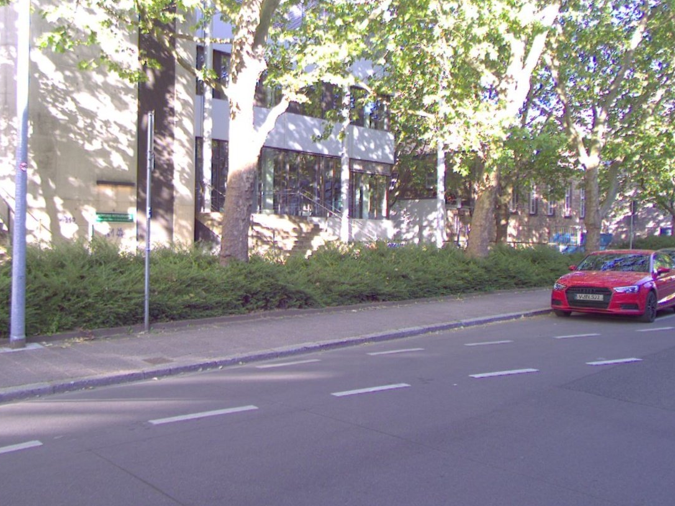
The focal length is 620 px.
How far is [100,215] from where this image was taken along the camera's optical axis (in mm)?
16862

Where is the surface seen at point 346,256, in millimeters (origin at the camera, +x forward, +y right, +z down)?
(14817, 178, 88)

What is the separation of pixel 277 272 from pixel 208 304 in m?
1.71

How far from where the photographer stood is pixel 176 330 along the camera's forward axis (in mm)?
9034

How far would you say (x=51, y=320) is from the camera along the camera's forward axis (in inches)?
318

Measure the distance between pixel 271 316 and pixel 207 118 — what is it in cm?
1195

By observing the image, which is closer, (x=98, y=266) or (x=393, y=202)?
(x=98, y=266)

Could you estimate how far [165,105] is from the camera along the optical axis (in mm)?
18499

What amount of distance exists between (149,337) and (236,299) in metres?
2.22

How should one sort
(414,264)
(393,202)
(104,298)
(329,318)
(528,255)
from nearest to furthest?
(104,298)
(329,318)
(414,264)
(528,255)
(393,202)

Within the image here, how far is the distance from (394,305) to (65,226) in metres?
9.15

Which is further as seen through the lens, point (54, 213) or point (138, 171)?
point (138, 171)

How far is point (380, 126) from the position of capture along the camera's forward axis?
114ft

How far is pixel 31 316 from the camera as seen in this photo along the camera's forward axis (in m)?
7.86

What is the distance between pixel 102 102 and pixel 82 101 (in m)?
0.61

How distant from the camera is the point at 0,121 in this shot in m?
15.1

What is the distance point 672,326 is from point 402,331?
4959mm

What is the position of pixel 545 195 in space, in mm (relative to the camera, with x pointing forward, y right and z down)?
(56578, 17500, -4737)

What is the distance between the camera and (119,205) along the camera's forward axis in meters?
17.3

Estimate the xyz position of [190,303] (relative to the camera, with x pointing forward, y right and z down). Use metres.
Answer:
(9.90, -2.41, 0.81)

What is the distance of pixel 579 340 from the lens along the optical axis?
10254mm

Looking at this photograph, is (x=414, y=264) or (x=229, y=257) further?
(x=414, y=264)

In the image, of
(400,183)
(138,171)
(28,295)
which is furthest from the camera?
(400,183)
